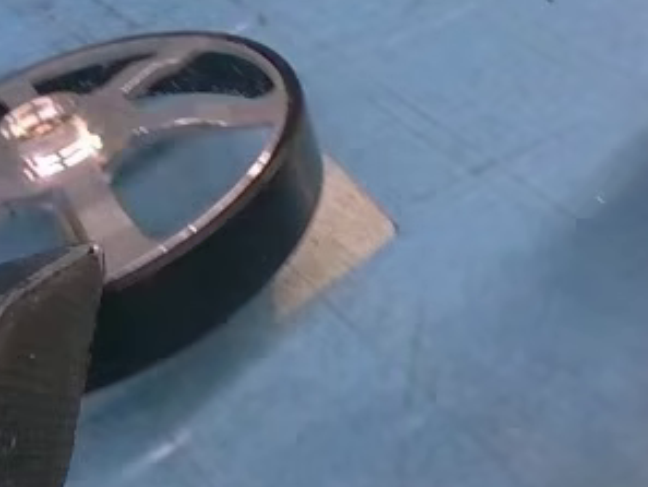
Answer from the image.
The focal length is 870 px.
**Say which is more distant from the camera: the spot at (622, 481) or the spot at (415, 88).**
the spot at (415, 88)

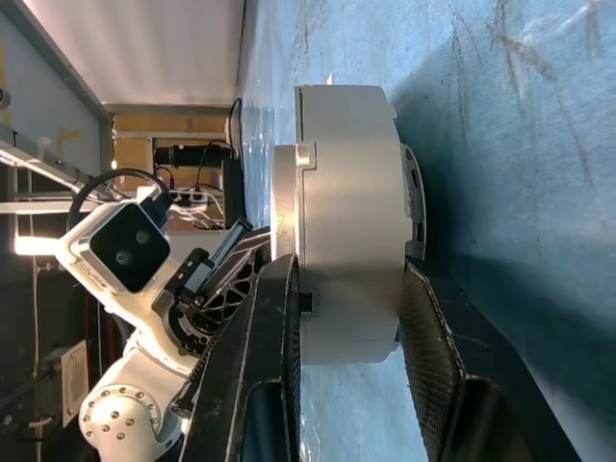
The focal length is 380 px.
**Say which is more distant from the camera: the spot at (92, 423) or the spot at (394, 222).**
the spot at (92, 423)

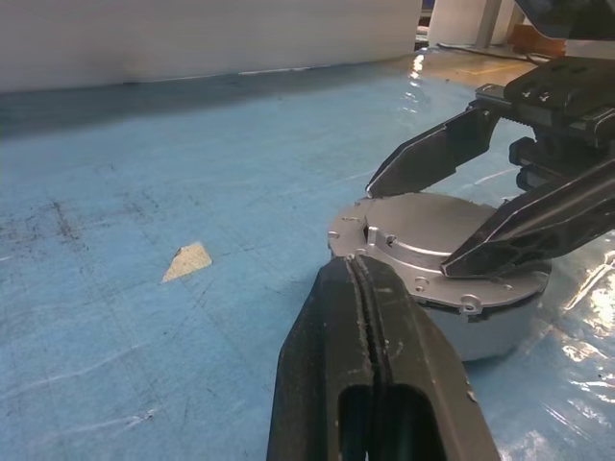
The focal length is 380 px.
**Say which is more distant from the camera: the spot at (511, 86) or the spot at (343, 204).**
the spot at (343, 204)

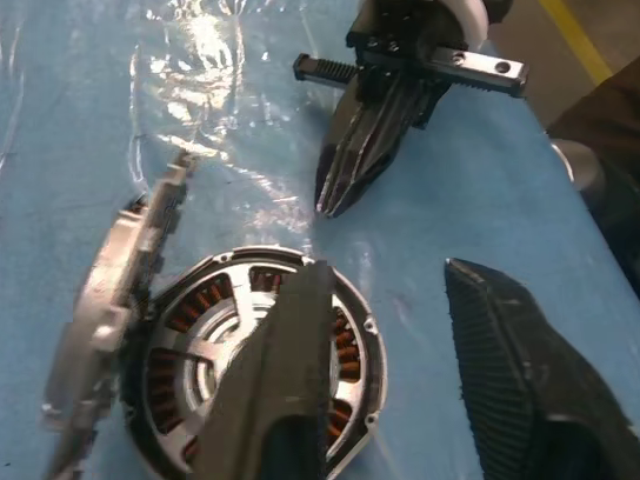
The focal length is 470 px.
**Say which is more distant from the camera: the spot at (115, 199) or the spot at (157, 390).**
the spot at (115, 199)

